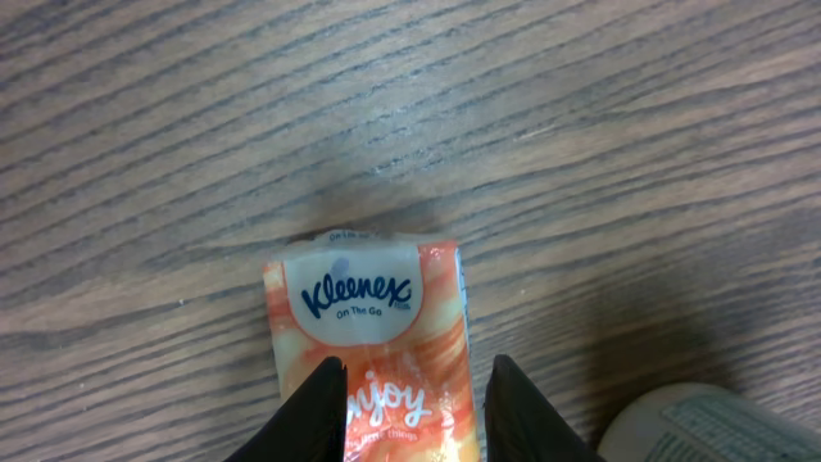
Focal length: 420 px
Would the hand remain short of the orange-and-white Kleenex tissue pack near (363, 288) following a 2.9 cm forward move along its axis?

No

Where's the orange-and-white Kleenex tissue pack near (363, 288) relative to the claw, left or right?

Left

